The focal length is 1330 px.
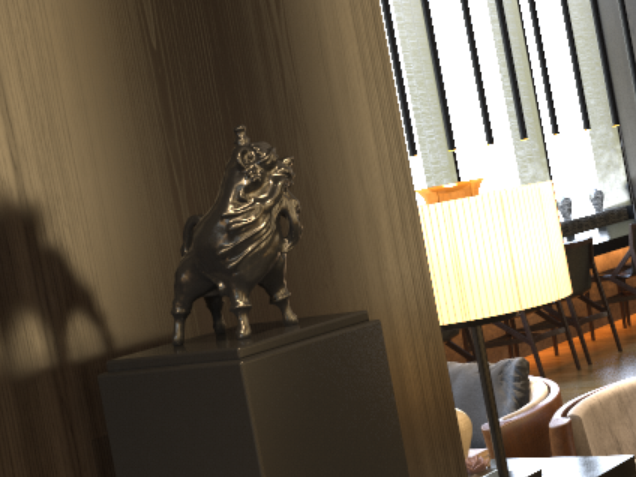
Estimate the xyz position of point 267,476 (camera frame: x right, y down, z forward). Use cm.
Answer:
(-5, 25, 141)

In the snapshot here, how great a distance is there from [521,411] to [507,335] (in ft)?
14.9

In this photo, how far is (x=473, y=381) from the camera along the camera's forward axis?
4.81m

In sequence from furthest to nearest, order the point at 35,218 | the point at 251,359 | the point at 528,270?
1. the point at 528,270
2. the point at 35,218
3. the point at 251,359

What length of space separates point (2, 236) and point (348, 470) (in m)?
0.48

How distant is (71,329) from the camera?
161 cm

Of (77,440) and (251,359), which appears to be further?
(77,440)

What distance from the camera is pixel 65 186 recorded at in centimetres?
163

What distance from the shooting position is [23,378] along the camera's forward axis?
1550 millimetres

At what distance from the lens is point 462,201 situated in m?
2.25

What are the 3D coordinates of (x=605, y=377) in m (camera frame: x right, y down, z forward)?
(1.77, 0.86, 8.12)

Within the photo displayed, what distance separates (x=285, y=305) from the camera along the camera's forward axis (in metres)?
1.55

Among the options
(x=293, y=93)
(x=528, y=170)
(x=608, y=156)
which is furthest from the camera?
(x=608, y=156)

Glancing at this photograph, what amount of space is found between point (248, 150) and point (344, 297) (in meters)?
0.53

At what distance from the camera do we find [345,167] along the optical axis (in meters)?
2.02

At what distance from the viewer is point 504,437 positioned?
14.1 feet

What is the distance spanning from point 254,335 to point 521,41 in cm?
1133

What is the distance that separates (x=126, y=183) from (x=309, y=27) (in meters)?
0.45

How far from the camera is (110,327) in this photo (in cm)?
165

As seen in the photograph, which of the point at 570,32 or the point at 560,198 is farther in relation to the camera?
the point at 560,198

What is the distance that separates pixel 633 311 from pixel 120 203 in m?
9.73

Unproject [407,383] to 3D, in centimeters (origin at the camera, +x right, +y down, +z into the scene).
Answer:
(14, 23, 207)

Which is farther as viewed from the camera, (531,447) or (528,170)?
(528,170)
